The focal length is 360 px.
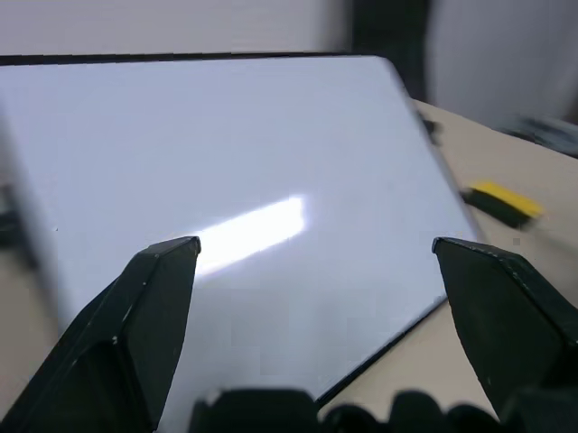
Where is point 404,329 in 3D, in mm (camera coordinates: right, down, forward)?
(74, 70, 228)

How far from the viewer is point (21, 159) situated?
16.3 cm

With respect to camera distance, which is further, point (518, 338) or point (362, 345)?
point (362, 345)

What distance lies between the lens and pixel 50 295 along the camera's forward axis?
150mm

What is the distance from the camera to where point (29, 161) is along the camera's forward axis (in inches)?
6.49

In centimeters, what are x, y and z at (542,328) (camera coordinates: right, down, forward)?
(4.5, 1.9, 6.2)

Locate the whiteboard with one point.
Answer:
(271, 180)

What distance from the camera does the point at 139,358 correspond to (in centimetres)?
6.4

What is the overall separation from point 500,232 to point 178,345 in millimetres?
363

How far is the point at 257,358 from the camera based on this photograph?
17.6cm

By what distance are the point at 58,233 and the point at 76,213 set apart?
0.48 inches

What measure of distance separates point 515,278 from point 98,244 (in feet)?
0.537

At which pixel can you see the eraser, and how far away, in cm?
(501, 199), 38.1 cm

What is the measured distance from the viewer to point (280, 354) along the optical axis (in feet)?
0.601

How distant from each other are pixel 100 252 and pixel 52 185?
4.0 cm

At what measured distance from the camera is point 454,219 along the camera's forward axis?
0.319 meters

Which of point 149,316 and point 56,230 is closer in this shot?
point 149,316

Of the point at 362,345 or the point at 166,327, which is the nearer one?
the point at 166,327

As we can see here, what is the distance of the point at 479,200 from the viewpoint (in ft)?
1.277
